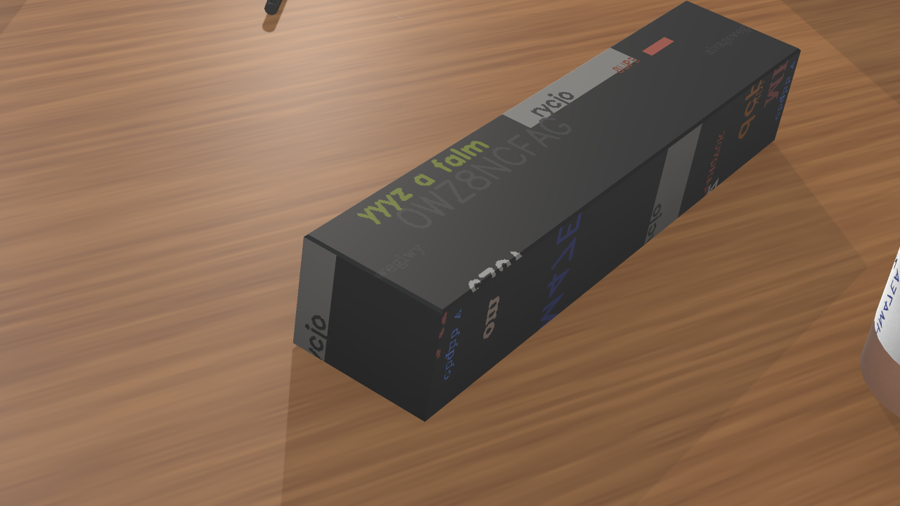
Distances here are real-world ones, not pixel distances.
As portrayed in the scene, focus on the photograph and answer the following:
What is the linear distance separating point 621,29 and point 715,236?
5.33 inches

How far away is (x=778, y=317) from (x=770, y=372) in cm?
2.8

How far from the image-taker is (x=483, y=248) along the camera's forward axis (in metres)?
0.43

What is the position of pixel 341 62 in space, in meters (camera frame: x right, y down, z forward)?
(-0.038, -0.067, 0.572)

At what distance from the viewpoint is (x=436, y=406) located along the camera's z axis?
16.74 inches

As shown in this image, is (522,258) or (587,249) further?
(587,249)

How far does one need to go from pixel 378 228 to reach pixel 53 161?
0.13m

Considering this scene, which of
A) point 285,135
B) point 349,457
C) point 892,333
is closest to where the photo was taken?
point 349,457

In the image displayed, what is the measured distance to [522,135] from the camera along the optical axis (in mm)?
476

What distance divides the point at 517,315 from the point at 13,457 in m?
0.14

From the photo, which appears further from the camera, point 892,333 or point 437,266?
point 892,333

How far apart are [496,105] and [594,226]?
0.372ft

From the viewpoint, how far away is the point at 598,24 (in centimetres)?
62.3

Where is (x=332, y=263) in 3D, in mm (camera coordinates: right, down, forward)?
(-30, 3, 419)

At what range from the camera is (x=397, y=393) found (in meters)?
0.42

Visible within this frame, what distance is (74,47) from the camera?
1.825 feet

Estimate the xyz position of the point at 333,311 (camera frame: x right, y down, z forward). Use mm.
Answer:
(-31, 15, 427)

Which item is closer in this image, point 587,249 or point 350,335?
point 350,335

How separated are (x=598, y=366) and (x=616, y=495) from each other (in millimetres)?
51

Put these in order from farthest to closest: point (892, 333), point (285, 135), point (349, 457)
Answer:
point (285, 135), point (892, 333), point (349, 457)

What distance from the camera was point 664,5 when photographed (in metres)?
0.64

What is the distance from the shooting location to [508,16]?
2.028ft

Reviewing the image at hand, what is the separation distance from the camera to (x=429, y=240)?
42.6 centimetres
